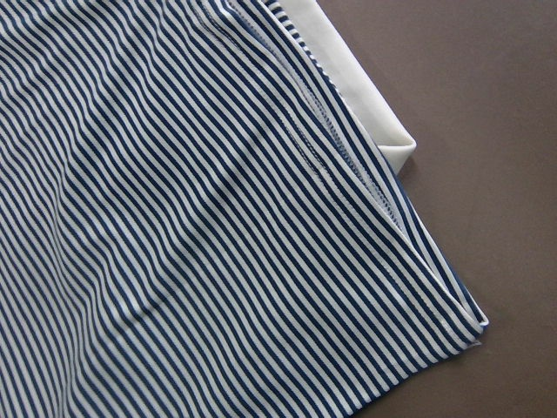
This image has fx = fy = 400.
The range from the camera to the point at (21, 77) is 0.284 metres.
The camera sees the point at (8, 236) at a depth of 0.278 metres.
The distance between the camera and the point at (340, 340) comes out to 0.237 metres.
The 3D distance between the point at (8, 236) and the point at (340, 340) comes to 0.235 metres.
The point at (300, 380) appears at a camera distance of 0.240 metres.
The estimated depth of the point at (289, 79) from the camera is 0.248 metres.
